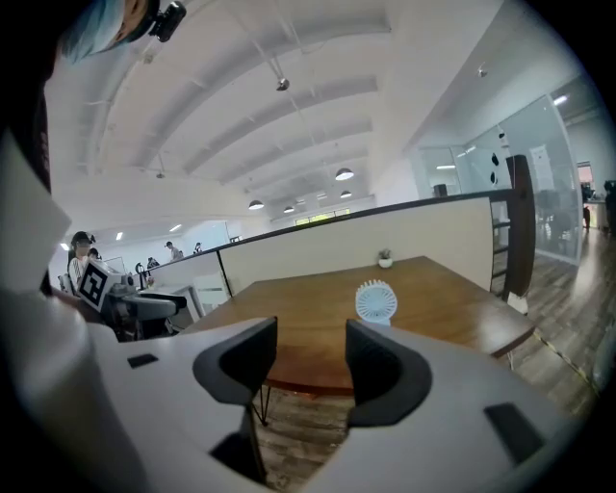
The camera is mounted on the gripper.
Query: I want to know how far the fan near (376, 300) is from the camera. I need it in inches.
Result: 8.6
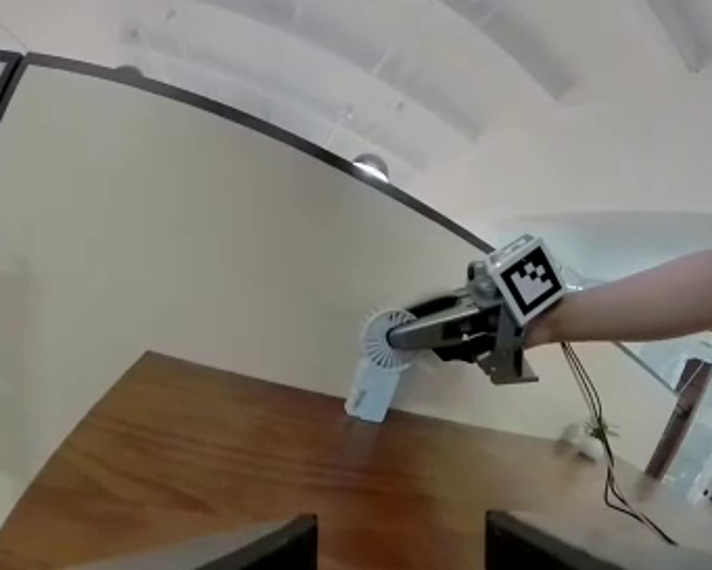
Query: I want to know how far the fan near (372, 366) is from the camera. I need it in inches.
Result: 13.2
